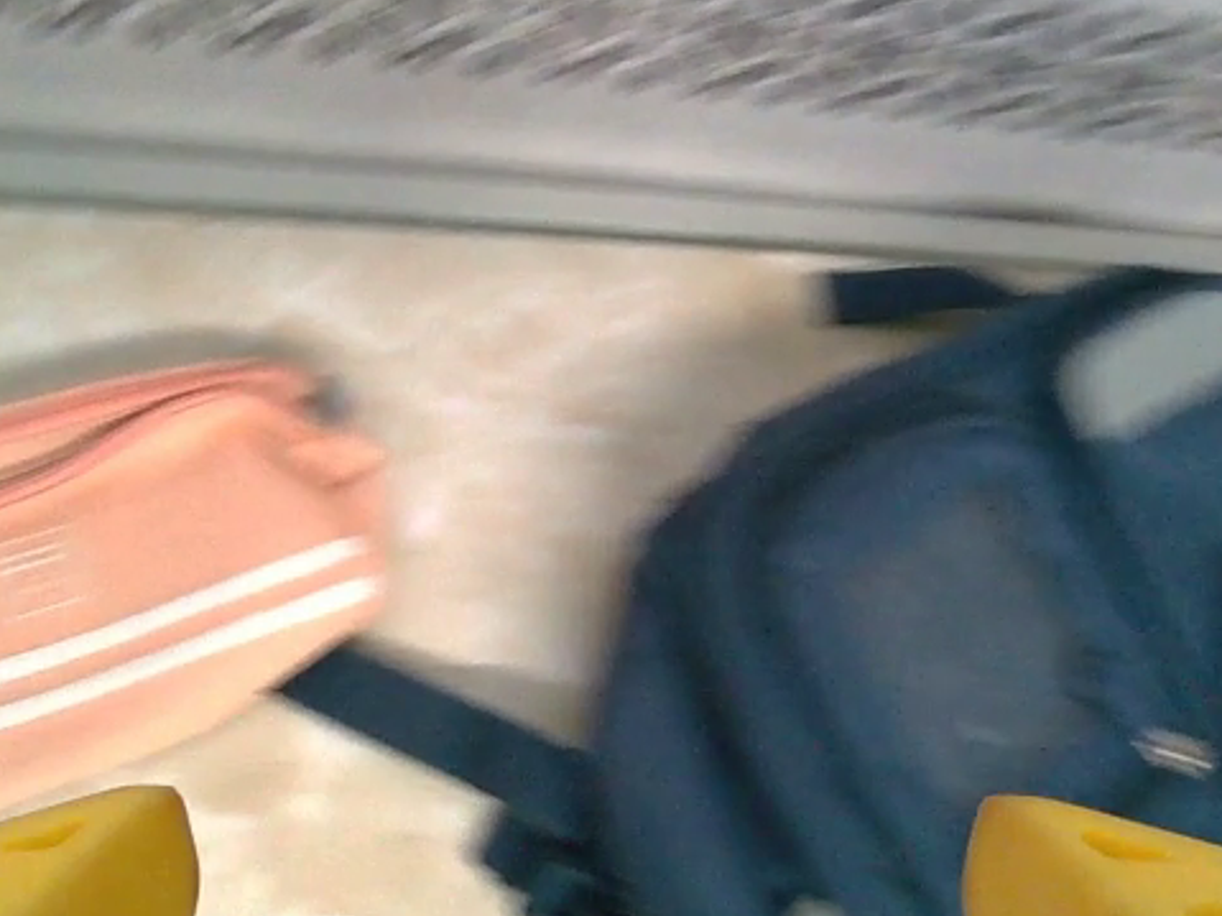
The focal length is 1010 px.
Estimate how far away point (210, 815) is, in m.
0.306
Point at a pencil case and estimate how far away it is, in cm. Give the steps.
Pixel: (52, 598)
Edges: (11, 402), (109, 764)
Span in the image = sqrt((109 - 11)^2 + (764 - 402)^2) = 375 px
True span: about 11.7 cm
Depth = focal length * true span / span in the image = 1010 * 11.7 / 375 = 31.5 cm
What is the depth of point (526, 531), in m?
0.362
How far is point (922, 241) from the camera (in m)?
0.463
